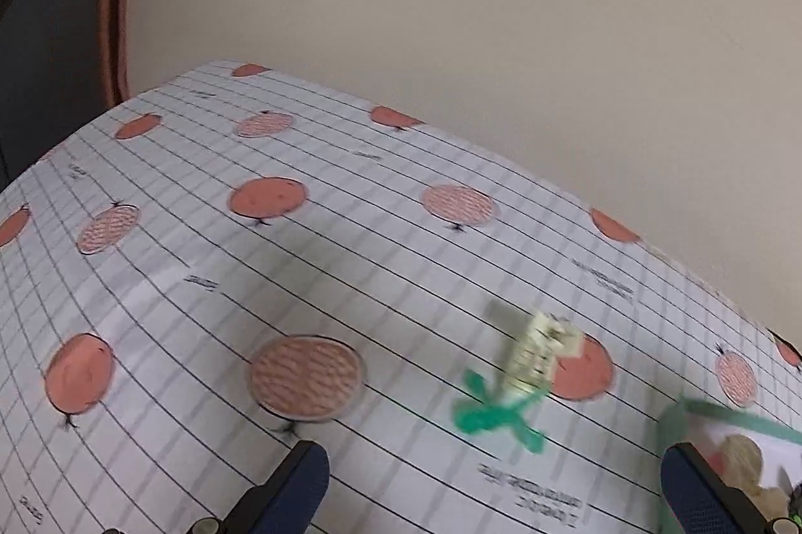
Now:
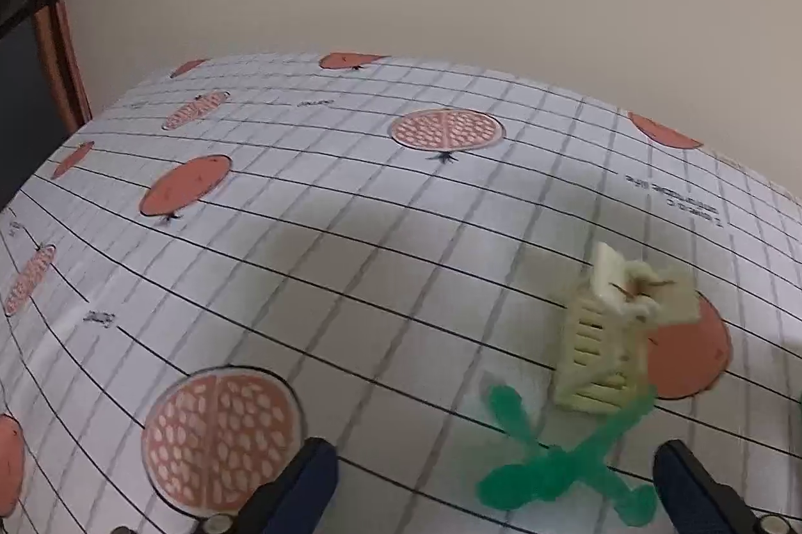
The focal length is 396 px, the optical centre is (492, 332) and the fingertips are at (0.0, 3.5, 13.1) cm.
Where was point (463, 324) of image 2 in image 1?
[457, 338]
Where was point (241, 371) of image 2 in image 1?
[326, 340]
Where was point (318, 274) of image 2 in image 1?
[375, 292]
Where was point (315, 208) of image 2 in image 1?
[372, 247]
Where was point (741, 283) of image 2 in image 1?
[634, 342]
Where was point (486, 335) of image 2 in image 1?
[469, 346]
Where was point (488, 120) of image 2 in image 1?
[489, 202]
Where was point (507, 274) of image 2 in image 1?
[485, 314]
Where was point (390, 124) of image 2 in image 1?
[422, 192]
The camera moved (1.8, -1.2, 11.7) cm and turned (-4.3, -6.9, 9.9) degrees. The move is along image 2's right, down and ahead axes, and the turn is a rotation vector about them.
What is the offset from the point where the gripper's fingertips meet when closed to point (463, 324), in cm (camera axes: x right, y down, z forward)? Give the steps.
In image 1: (457, 338)
Lens distortion: small
With the camera's turn undone = (457, 338) rotated by (4.3, 6.9, -9.9) degrees = (504, 310)
Parallax in x = 504 - 463 = 41 px
Pixels from centre = 504 - 492 = 12 px
Depth = (focal length * move right - pixels from centre * move ahead) / parallax = (396 * 1.8 - 12 * 11.7) / 41 = (712.8 - 140.4) / 41 = 572.4 / 41 = 14.0 cm
Right of the camera = (x - centre x) * depth / focal length = (463 - 492) * 14.0 / 396 = -1.0 cm
Down from the camera = (y - centre y) * depth / focal length = (324 - 332) * 14.0 / 396 = -0.3 cm
Offset = (right, down, depth) - fingertips = (-1.0, -0.3, 14.0) - (0.0, 3.5, 13.1) = (-1.0, -3.8, 0.9) cm
Would closing now pinch that exact spot? no
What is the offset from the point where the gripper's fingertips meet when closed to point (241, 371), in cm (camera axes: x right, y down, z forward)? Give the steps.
In image 1: (326, 340)
Lens distortion: too large to triangulate
Estimated depth ≈ 12.3 cm
Right of the camera ≈ -9.1 cm
Down from the camera ≈ 1.4 cm
Offset = (right, down, depth) - fingertips = (-9.1, 1.4, 12.3) - (0.0, 3.5, 13.1) = (-9.1, -2.1, -0.8) cm
Would closing now pinch that exact spot? no
